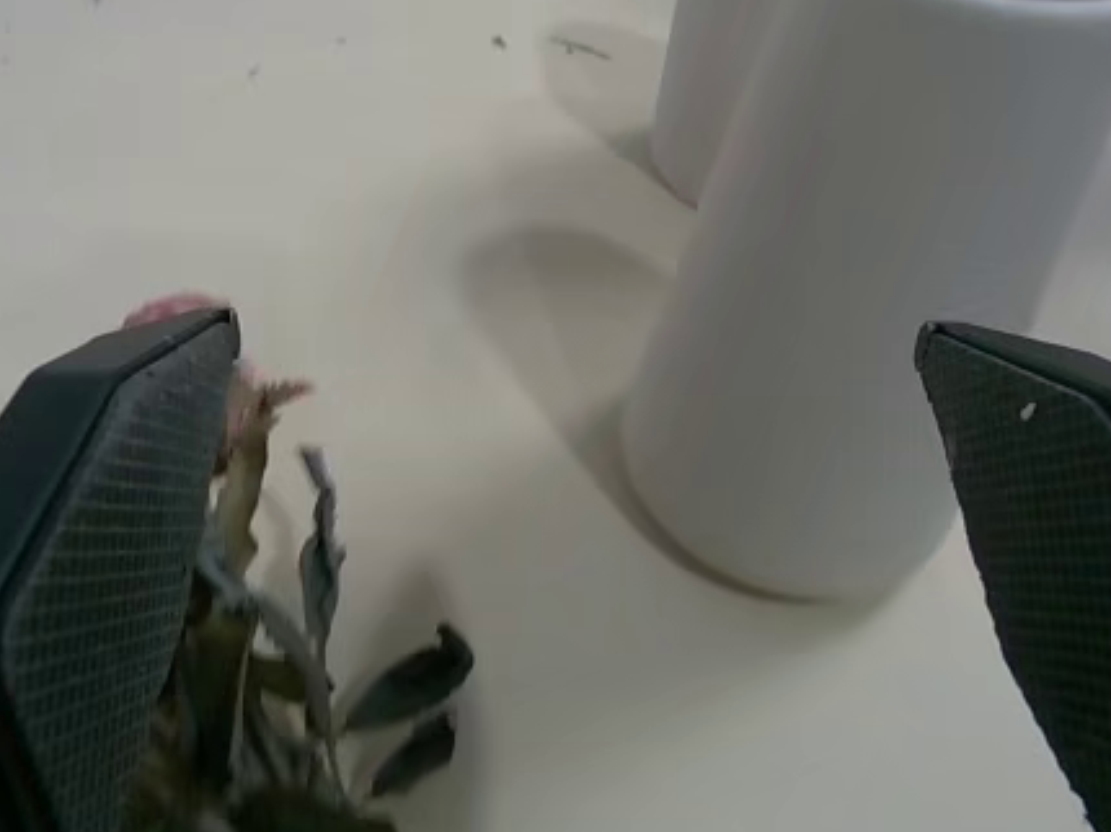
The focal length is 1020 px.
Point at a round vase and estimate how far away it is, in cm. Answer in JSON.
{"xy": [928, 112], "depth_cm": 16.6}
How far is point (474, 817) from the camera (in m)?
0.180
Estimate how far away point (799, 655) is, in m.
0.209
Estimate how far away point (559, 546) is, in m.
0.228
